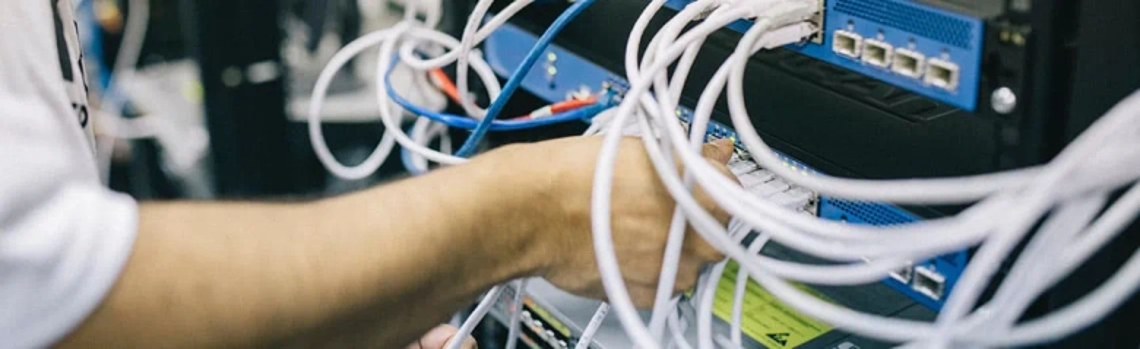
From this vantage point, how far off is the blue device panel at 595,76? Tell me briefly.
I'd say 46.5 inches.
